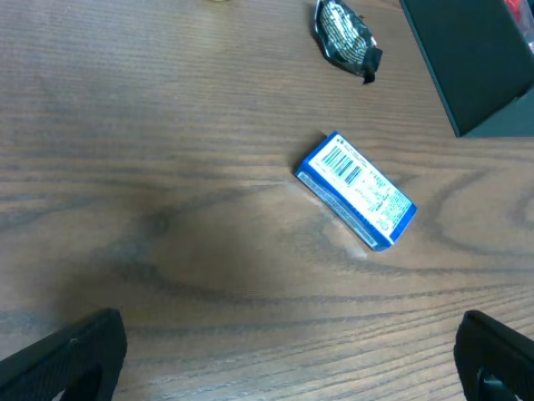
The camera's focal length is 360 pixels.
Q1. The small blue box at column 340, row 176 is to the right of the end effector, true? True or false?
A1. True.

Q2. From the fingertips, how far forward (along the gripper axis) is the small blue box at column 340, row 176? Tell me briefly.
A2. Something like 140 millimetres.

